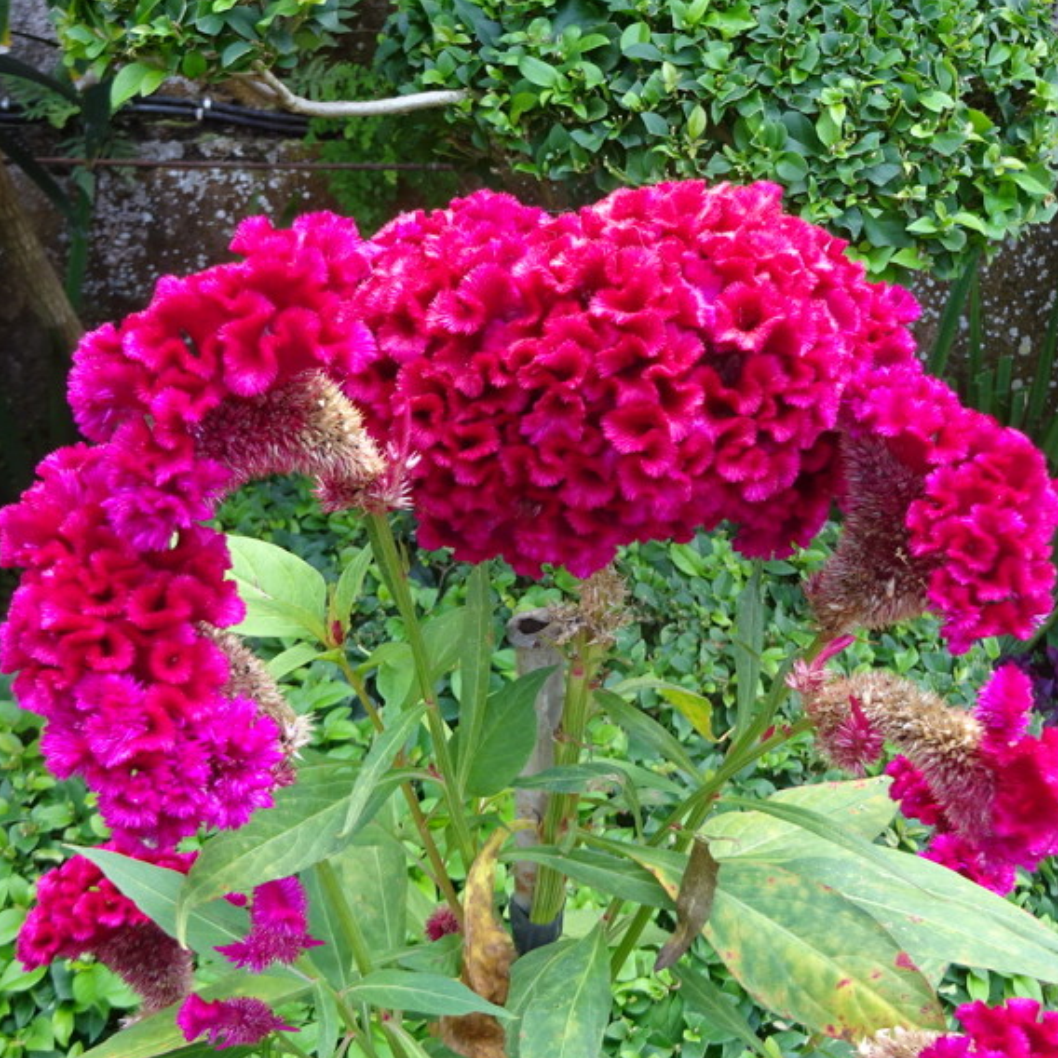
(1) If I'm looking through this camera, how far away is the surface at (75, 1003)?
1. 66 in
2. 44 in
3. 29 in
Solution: 2. 44 in
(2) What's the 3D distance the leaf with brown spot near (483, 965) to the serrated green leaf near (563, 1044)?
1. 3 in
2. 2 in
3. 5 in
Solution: 3. 5 in
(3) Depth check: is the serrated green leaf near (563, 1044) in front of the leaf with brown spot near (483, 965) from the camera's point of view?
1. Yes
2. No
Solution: 1. Yes
